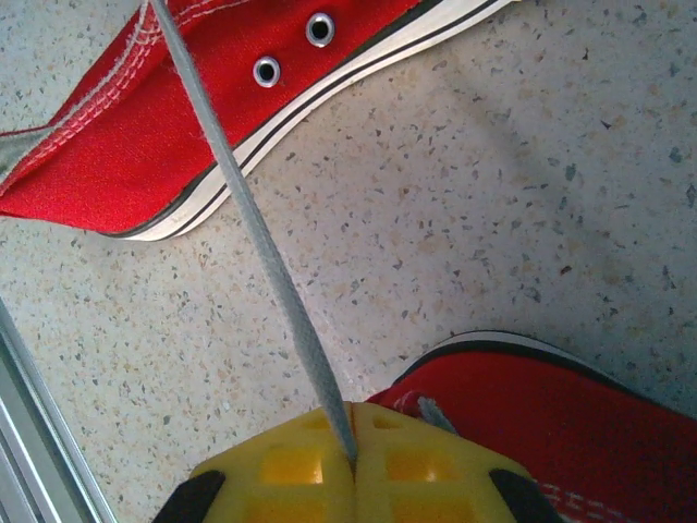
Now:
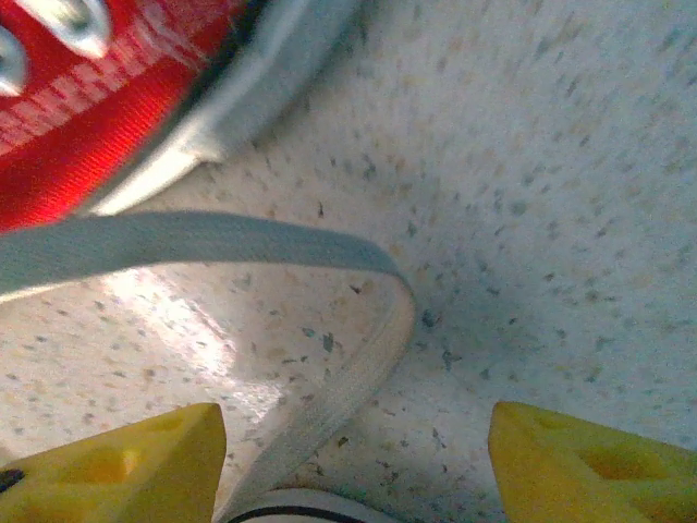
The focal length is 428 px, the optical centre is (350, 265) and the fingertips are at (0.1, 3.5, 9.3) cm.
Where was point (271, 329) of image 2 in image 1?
[519, 158]
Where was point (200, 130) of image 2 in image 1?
out of view
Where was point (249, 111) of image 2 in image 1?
out of view
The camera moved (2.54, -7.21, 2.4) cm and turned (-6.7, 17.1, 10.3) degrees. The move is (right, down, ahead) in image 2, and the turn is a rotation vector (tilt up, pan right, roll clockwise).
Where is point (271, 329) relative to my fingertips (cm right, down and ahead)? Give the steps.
Same point in image 1: (519, 158)
Lens distortion: small
Corrected for the turn = (519, 158) rotated by (6.7, -17.1, -10.3) degrees = (362, 95)
Shift in y = 95 - 329 = -234 px
Pixels from centre = 95 - 265 = -170 px
Depth = (focal length · move down - pixels from centre · move ahead) / shift = (428 · (-7.21) - (-170) · 2.4) / (-234) = (-3085.88 - (-408)) / (-234) = -2677.88 / (-234) = 11.4 cm
Right of the camera = (x - centre x) · depth / focal length = (271 - 350) · 11.4 / 428 = -2.1 cm
Down from the camera = (y - centre y) · depth / focal length = (329 - 265) · 11.4 / 428 = 1.7 cm
Offset = (right, down, depth) - fingertips = (-2.1, 1.7, 11.4) - (0.1, 3.5, 9.3) = (-2.2, -1.8, 2.1) cm
Between the fingers? no
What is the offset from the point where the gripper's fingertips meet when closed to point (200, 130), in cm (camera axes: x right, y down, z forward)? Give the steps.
Same point in image 1: out of view, so can't triangulate
Estimated depth ≈ 7.7 cm
Right of the camera = (x - centre x) · depth / focal length = (200 - 350) · 7.7 / 428 = -2.7 cm
Down from the camera = (y - centre y) · depth / focal length = (130 - 265) · 7.7 / 428 = -2.4 cm
Offset = (right, down, depth) - fingertips = (-2.7, -2.4, 7.7) - (0.1, 3.5, 9.3) = (-2.8, -5.9, -1.6) cm
Between the fingers? no
